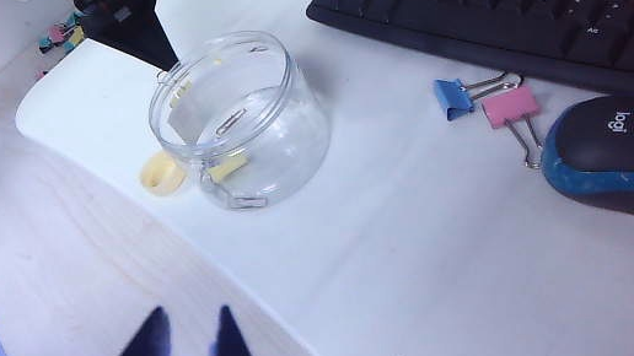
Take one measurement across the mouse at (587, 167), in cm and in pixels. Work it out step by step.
Physical span ≈ 4.8 cm
Opposite edges: (587, 101), (587, 204)
Span in the image = 204 - 101 = 103 px
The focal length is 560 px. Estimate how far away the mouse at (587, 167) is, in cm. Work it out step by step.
Depth = focal length · physical span / span in the image = 560 · 4.8 / 103 = 26.1 cm
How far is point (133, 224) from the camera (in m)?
0.482
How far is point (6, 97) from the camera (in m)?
0.744
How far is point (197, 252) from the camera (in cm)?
35.9
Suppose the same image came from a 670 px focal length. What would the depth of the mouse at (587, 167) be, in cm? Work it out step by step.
Depth = focal length · physical span / span in the image = 670 · 4.8 / 103 = 31.2 cm
